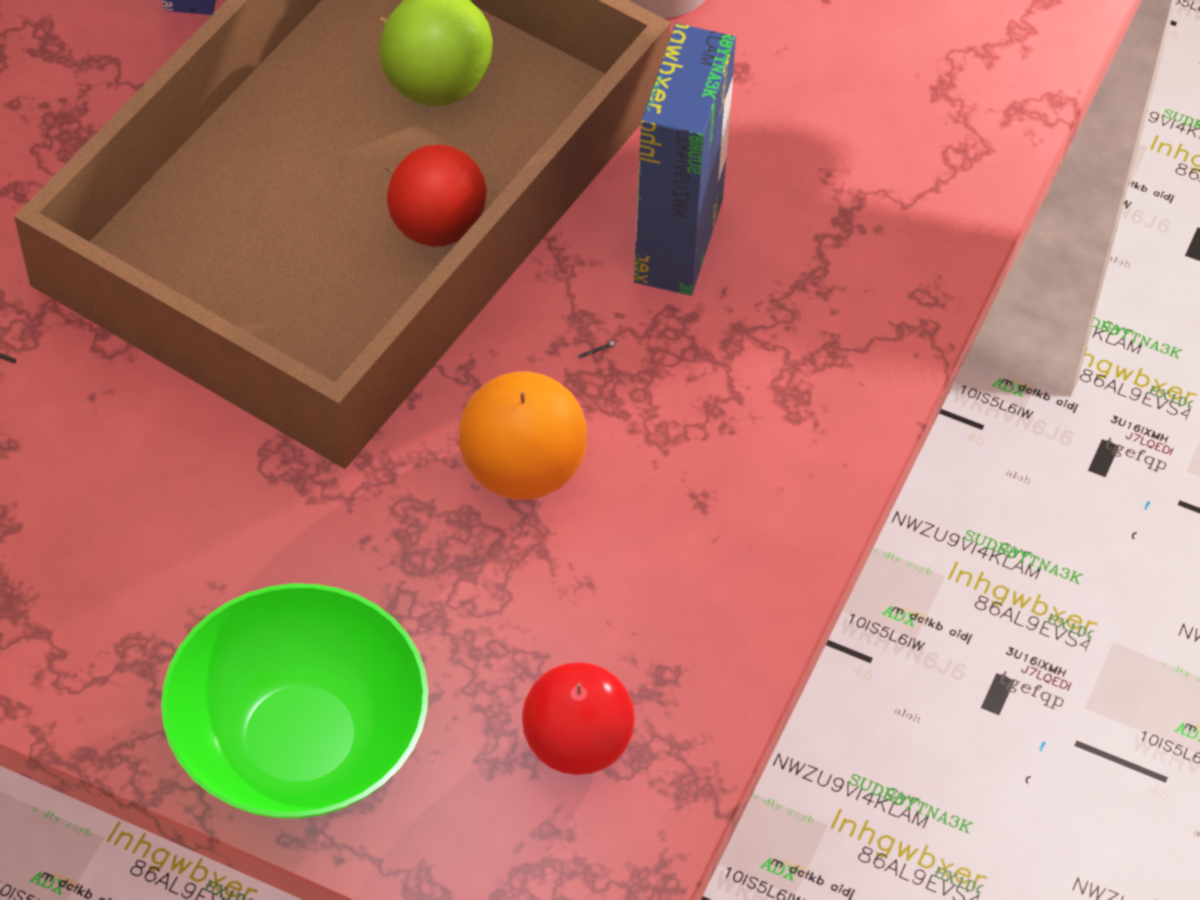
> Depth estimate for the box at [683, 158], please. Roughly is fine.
Roughly 1.9 meters.
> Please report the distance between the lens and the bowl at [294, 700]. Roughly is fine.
Roughly 1.9 meters.
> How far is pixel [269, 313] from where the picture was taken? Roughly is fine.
Roughly 2.0 meters.
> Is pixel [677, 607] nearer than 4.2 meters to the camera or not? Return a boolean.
True
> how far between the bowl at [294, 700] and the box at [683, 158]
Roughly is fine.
Roughly 0.4 meters.
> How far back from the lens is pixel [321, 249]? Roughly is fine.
Roughly 2.1 meters.
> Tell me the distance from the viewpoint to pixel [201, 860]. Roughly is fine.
Roughly 2.5 meters.
